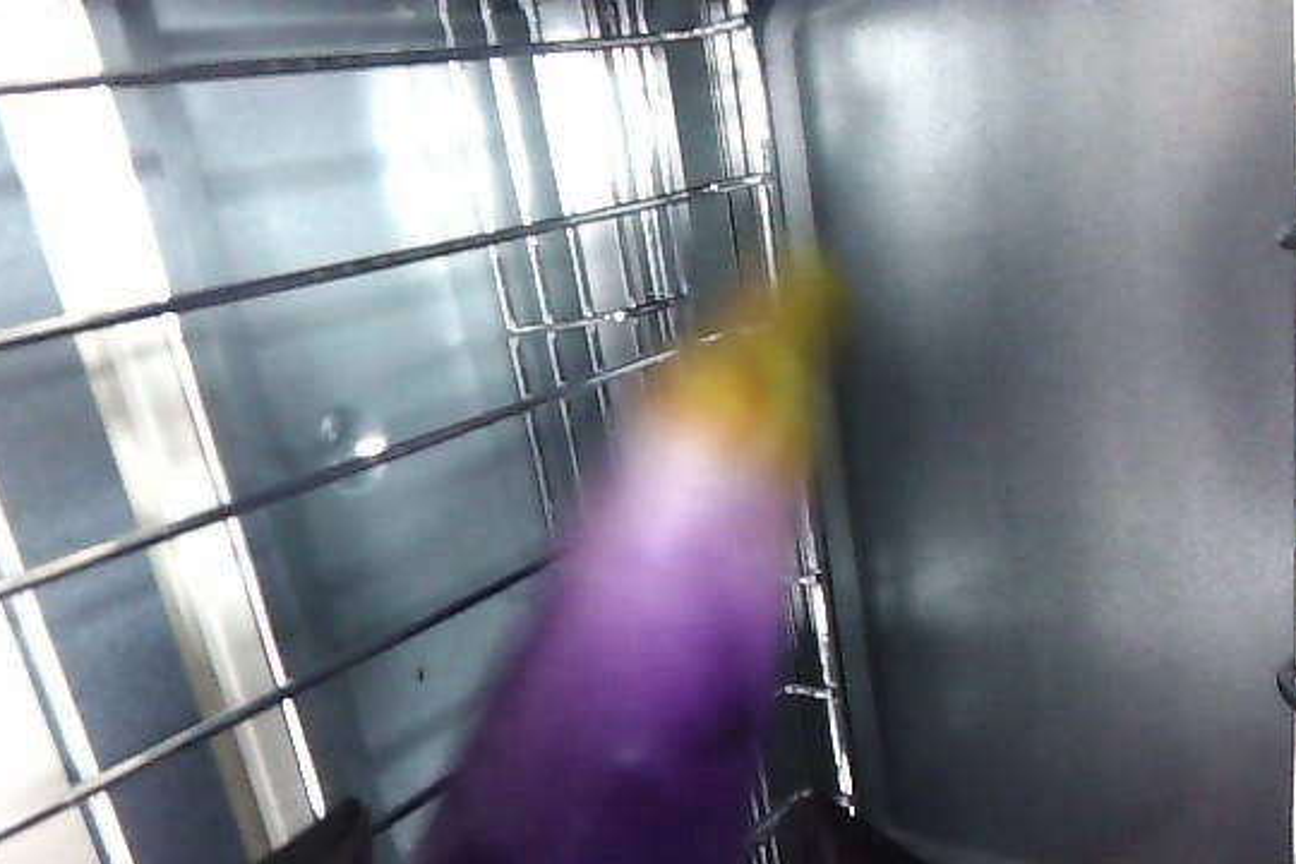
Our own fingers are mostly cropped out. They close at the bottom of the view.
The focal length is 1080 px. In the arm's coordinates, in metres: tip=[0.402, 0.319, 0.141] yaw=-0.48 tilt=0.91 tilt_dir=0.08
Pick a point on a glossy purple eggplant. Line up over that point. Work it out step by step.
Glossy purple eggplant: pixel (601, 841)
Going straight down, the gripper lands at: (591, 832)
Gap right in the picture ~ -0.001 m
Gap up in the picture ~ 0.000 m
Picture right, in the arm's axes = (cos(yaw), sin(yaw)) = (cos(-0.48), sin(-0.48)) = (0.887, -0.462)
Picture up, in the arm's axes = (-sin(yaw), cos(yaw)) = (0.462, 0.887)
Move = gap right * picture right + gap up * picture up = -0.001 * (0.887, -0.462) + 0.000 * (0.462, 0.887) = (-0.001, 0.000) m
Goal = tip + move = (0.402, 0.319) + (-0.001, 0.000) = (0.401, 0.319) m
Length of the move = sqrt((-0.001)**2 + 0.000**2) = 0.001 m
Lined up before the move (within 0.02 m)? 0.001 < 0.02, so yes
